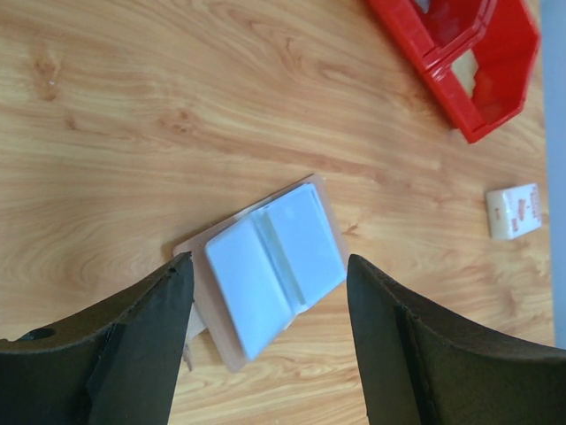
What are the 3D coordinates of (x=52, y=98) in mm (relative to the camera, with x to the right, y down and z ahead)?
(-143, -71, 233)

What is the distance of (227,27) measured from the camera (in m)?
0.313

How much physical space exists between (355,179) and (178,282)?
29.7 cm

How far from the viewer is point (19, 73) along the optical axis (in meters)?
0.223

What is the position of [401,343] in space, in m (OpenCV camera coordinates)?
(0.027, 0.030, 0.087)

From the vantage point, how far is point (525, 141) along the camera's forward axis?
2.130ft

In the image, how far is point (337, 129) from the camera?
0.381 meters

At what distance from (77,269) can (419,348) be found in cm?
22.2

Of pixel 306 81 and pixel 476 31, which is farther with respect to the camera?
pixel 476 31

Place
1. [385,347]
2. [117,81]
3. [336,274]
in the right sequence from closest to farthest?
[385,347], [117,81], [336,274]

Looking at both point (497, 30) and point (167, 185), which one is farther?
point (497, 30)

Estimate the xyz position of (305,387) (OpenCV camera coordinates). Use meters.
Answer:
(0.020, 0.154, 0.334)

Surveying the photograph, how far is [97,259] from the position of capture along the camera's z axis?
0.242 m

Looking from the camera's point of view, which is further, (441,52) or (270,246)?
(441,52)

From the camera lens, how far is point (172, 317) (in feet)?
0.374

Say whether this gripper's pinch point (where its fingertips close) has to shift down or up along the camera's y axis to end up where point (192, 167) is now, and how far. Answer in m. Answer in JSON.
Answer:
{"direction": "up", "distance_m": 0.052}

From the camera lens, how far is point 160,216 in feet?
0.881

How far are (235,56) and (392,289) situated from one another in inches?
10.48

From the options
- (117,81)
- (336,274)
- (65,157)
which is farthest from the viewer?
(336,274)

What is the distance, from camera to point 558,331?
2.288 feet

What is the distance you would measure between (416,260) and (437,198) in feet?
0.294

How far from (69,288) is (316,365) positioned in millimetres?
217

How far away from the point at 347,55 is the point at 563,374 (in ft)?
1.309

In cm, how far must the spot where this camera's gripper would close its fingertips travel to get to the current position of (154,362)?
6.2

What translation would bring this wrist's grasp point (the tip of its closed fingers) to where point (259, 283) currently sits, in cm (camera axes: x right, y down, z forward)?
(-1.3, 3.6, 14.5)

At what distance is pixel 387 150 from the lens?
42.7 cm

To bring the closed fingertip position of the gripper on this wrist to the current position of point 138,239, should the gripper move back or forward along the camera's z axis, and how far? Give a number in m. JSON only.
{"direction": "forward", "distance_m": 0.109}
